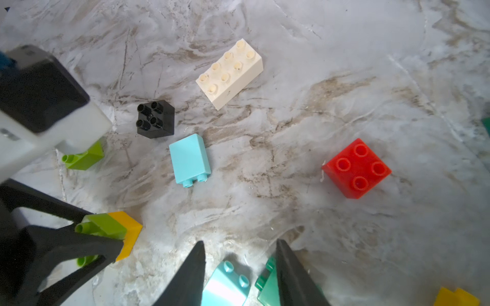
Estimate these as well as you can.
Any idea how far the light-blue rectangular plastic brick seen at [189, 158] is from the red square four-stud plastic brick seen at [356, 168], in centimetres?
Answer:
about 14.1 centimetres
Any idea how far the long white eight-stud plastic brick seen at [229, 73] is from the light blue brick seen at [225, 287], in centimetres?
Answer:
about 17.8 centimetres
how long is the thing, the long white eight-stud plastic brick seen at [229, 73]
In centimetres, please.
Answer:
about 6.3 centimetres
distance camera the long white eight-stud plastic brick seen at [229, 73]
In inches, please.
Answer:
about 6.7 inches
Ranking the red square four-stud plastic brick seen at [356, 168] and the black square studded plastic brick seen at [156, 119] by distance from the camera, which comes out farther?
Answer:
the black square studded plastic brick
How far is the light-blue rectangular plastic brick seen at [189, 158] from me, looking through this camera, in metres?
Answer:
about 0.166 metres
